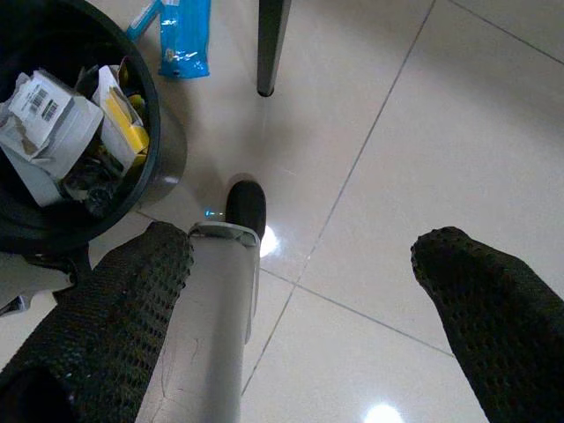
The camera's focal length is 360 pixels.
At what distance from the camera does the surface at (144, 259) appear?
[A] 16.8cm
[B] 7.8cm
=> [B]
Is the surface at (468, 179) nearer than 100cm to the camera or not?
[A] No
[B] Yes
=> [B]
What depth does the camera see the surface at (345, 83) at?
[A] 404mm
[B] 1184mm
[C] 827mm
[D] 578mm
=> [D]
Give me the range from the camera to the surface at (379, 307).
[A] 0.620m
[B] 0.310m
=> [A]
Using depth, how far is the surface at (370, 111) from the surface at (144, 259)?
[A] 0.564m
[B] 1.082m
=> [A]
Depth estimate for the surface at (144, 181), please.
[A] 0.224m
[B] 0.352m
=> [B]
